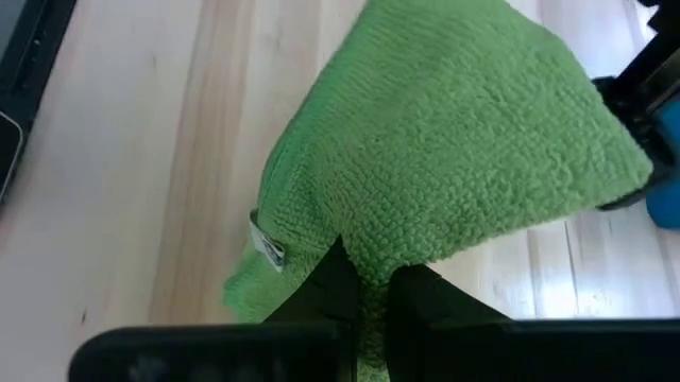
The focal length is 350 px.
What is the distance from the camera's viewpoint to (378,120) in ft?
0.294

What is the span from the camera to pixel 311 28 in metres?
0.242

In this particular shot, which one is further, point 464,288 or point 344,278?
point 464,288

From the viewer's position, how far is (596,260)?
28.5 cm

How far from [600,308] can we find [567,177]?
273 millimetres

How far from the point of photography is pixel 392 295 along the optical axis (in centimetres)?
7.9

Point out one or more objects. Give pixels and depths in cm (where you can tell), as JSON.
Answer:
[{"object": "white label", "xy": [266, 246]}, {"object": "green towel", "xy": [367, 249], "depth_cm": 8.3}]

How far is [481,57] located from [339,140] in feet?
0.132

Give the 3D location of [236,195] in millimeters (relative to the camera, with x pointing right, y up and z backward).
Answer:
(-57, -3, -193)

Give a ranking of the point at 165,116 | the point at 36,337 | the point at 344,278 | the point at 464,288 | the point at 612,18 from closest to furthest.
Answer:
the point at 344,278, the point at 36,337, the point at 165,116, the point at 464,288, the point at 612,18

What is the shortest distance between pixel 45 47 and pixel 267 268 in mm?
168

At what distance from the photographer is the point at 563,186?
0.241 ft

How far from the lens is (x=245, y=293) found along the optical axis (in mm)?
150

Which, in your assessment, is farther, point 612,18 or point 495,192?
point 612,18

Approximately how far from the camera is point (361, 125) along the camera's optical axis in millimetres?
92

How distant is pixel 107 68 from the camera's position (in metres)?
0.186

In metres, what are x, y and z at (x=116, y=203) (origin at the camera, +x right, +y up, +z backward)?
(-0.111, -0.007, -0.171)

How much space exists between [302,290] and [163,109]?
0.165 metres
